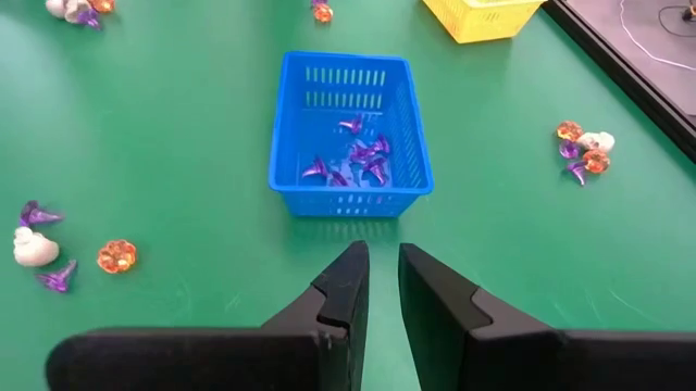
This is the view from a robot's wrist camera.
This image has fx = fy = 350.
**Report the depth value at the spot at pixel (332, 197). (in centimeters)**
Looks like 24.8 centimetres.

**Report the depth value at the spot at pixel (572, 127). (in centimeters)**
Looks like 36.4 centimetres.

**Report the depth value at the spot at pixel (213, 103). (in centimeters)**
Looks like 35.1 centimetres.

**Report the depth value at the spot at pixel (650, 53). (in centimeters)**
Looks like 200.2 centimetres.

